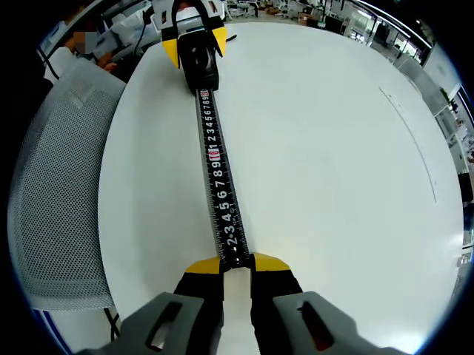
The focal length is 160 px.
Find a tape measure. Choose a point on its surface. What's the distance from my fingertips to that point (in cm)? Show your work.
Where the fingertips would meet: pixel (244, 254), depth ≈ 12.5 cm
Tape measure: pixel (227, 227), depth ≈ 12.1 cm
Forward = object depth - fingertip depth = 12.1 - 12.5 = -0.4 cm
Right of the fingertips ≈ -1.3 cm
Down from the fingertips ≈ -2.6 cm
Straight-line distance = √(forward² + right² + down²) = √((-0.4)² + (-1.3)² + (-2.6)²) = 2.9 cm
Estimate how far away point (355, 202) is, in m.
0.134
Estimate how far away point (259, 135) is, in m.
0.162
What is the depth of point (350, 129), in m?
0.163
